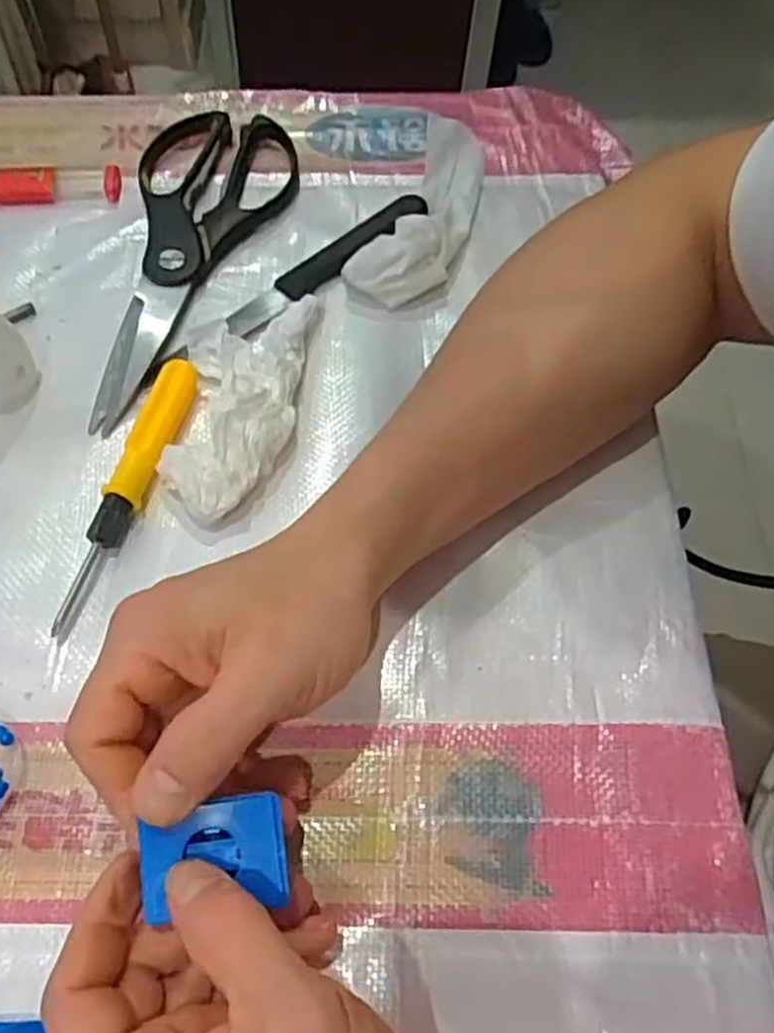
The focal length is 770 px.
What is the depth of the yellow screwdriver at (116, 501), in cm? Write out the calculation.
Edge pixels: (191, 361), (51, 633)
Actual size across the line of sight ≈ 13.6 cm
Apparent size = √((191 - 51)² + (633 - 361)²) = 306 px
Distance = focal length · actual size / apparent size = 770 · 13.6 / 306 = 34.2 cm
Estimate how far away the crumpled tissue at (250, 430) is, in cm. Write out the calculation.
Edge pixels: (286, 310), (227, 524)
Actual size across the line of sight ≈ 10.2 cm
Apparent size = √((286 - 227)² + (524 - 310)²) = 222 px
Distance = focal length · actual size / apparent size = 770 · 10.2 / 222 = 35.4 cm
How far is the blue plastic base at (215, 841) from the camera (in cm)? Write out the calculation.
Edge pixels: (139, 868), (287, 850)
Actual size across the line of sight ≈ 4.6 cm
Apparent size = √((287 - 139)² + (868 - 850)²) = 149 px
Distance = focal length · actual size / apparent size = 770 · 4.6 / 149 = 23.8 cm
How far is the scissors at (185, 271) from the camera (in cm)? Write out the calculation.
Edge pixels: (299, 159), (88, 429)
Actual size across the line of sight ≈ 18.1 cm
Apparent size = √((299 - 88)² + (429 - 159)²) = 343 px
Distance = focal length · actual size / apparent size = 770 · 18.1 / 343 = 40.6 cm
